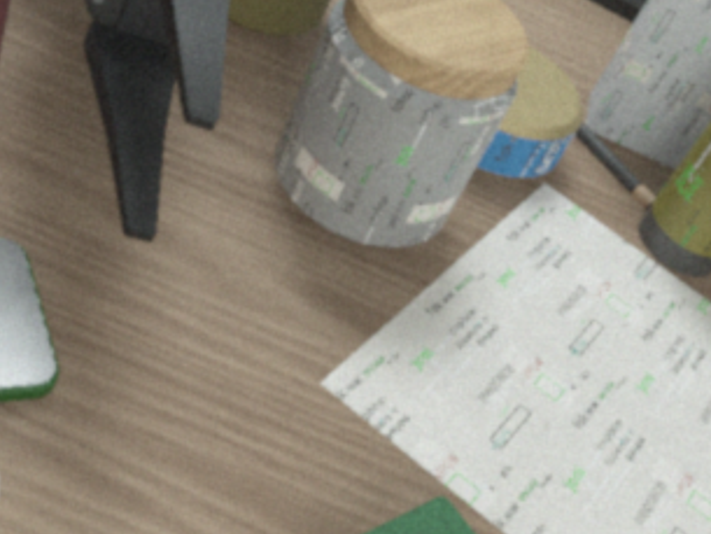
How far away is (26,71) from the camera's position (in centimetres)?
55.3

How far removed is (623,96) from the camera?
671mm

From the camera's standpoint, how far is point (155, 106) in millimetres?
449

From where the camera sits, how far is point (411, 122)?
49.8cm
